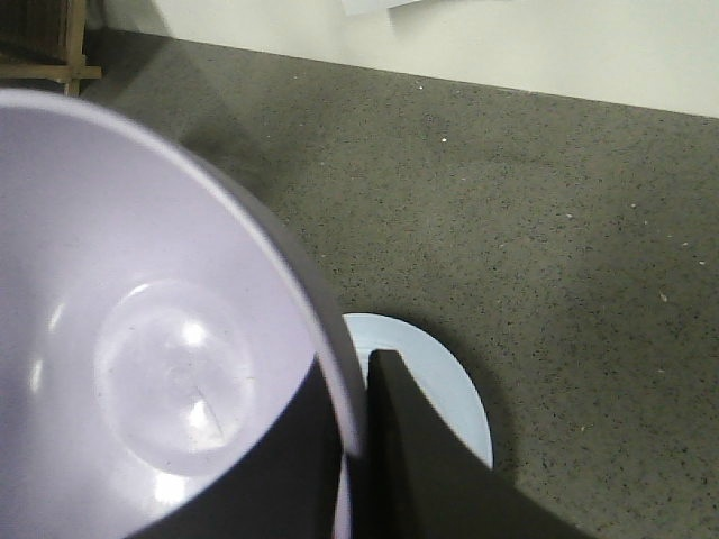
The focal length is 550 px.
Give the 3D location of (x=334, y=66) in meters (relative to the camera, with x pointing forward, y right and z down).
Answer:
(0.723, -0.036, -0.241)

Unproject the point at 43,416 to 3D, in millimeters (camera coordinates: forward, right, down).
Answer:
(159, -91, 47)

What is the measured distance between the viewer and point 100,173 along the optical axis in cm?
13.2

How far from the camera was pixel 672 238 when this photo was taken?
458 mm

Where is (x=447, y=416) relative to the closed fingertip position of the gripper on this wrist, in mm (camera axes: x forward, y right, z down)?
(298, 65, 94)

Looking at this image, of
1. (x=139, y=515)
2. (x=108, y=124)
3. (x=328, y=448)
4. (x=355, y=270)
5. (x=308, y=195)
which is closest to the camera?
(x=328, y=448)

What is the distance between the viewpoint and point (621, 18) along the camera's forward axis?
479 millimetres

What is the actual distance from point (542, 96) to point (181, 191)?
21.00 inches

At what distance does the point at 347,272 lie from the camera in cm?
53.6

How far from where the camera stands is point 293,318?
13.5 cm

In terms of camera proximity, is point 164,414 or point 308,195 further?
point 308,195

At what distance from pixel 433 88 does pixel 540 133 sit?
146 mm

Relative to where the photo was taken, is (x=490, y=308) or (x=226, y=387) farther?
(x=490, y=308)

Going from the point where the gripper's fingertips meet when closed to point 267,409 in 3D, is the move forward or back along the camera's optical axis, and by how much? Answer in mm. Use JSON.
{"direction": "forward", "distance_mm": 30}

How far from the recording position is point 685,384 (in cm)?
39.6

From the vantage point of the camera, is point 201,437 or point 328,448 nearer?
point 328,448

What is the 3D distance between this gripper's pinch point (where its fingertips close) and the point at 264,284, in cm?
3.7

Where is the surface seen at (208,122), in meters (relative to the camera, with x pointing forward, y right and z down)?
(0.737, -0.204, -0.171)

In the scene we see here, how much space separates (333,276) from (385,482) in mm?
462

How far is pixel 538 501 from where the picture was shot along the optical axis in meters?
0.382

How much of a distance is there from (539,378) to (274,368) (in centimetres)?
32.8

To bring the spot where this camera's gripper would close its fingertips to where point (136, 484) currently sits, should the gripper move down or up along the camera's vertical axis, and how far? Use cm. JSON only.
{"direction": "down", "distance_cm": 3.7}

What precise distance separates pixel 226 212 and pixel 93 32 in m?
1.024

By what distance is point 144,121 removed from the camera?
0.782 meters

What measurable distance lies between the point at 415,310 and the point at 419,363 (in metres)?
0.060

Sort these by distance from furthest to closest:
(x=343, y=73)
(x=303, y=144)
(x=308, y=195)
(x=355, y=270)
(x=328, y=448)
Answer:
(x=343, y=73) > (x=303, y=144) > (x=308, y=195) > (x=355, y=270) > (x=328, y=448)

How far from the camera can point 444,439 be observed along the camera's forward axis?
0.082 meters
